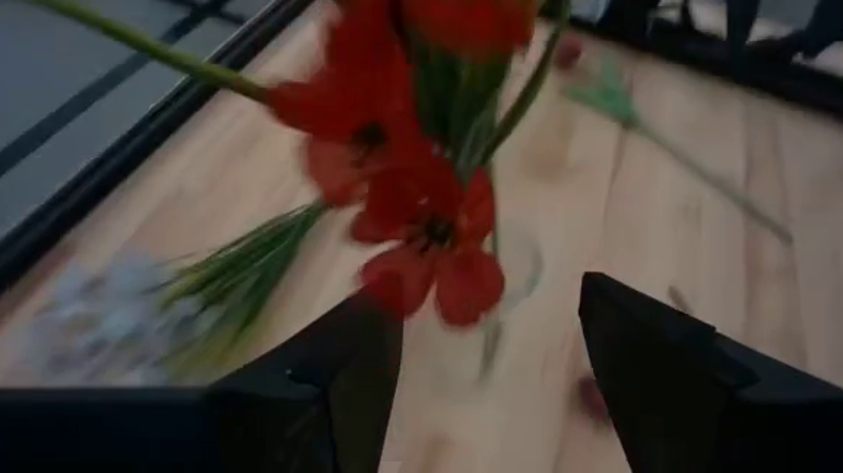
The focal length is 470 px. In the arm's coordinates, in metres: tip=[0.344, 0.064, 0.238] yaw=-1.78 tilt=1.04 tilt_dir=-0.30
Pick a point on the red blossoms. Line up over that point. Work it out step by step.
Red blossoms: at (422, 225)
Where the gripper would land: (493, 311)
Offset right in the picture ≈ -0.019 m
Offset up in the picture ≈ 0.016 m
Picture right, in the arm's axes = (cos(yaw), sin(yaw)) = (cos(-1.78), sin(-1.78)) = (-0.208, -0.978)
Picture up, in the arm's axes = (-sin(yaw), cos(yaw)) = (0.978, -0.208)
Move = offset right × picture right + offset up × picture up = -0.019 × (-0.208, -0.978) + 0.016 × (0.978, -0.208) = (0.020, 0.015) m
Goal = tip + move = (0.344, 0.064) + (0.020, 0.015) = (0.364, 0.079) m
Distance to move = √(0.020² + 0.015²) = 0.025 m
Lined up already (within 0.02 m)? 0.025 ≥ 0.02, so no
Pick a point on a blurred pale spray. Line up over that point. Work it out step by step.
Blurred pale spray: at (86, 323)
Where the gripper would land: (493, 311)
Offset right in the picture ≈ -0.212 m
Offset up in the picture ≈ 0.077 m (measured in the arm's xy plane; from this camera angle, the point appears below the landing spot)
Picture right, in the arm's axes = (cos(yaw), sin(yaw)) = (cos(-1.78), sin(-1.78)) = (-0.208, -0.978)
Picture up, in the arm's axes = (-sin(yaw), cos(yaw)) = (0.978, -0.208)
Move = offset right × picture right + offset up × picture up = -0.212 × (-0.208, -0.978) + 0.077 × (0.978, -0.208) = (0.119, 0.191) m
Goal = tip + move = (0.344, 0.064) + (0.119, 0.191) = (0.463, 0.255) m
Distance to move = √(0.119² + 0.191²) = 0.225 m
Lined up already (within 0.02 m)? 0.225 ≥ 0.02, so no
